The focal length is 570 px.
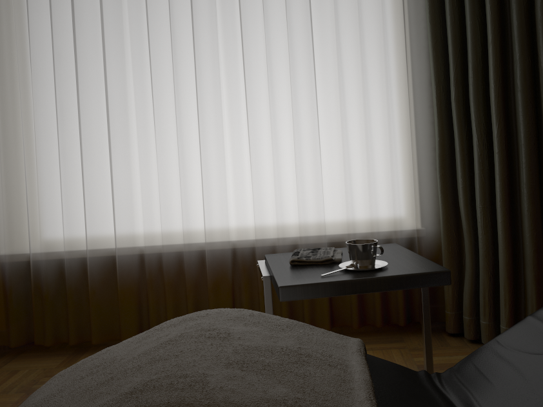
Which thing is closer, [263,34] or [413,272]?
[413,272]

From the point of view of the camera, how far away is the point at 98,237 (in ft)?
9.05

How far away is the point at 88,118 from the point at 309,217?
1.14 metres

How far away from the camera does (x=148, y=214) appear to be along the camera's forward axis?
2727mm

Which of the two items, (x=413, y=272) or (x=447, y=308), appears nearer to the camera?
(x=413, y=272)

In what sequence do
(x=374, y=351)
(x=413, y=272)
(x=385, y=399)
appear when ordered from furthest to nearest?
(x=374, y=351)
(x=413, y=272)
(x=385, y=399)

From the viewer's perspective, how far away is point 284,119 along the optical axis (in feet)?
8.76

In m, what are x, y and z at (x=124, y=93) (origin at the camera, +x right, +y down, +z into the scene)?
(-0.69, -0.52, 2.68)

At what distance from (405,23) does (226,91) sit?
890mm

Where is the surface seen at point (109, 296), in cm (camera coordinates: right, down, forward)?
(-78, 44, 280)

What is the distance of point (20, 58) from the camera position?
2.70 meters

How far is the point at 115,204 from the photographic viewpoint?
8.90 feet

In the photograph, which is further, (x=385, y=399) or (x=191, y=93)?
(x=191, y=93)

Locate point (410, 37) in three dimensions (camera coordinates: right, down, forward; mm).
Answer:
(641, -769, 2566)

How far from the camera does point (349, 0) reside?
2.60 m

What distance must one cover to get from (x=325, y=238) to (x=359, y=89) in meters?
0.72

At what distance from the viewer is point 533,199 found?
7.21 feet

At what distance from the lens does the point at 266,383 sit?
103 cm

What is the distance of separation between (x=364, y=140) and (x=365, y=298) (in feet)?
2.47

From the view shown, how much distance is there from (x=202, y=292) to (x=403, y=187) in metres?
1.08

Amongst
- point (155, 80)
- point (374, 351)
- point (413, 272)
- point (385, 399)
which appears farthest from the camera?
point (155, 80)

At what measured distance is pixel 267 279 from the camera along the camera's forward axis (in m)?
1.86

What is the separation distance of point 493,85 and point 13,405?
2.24 m
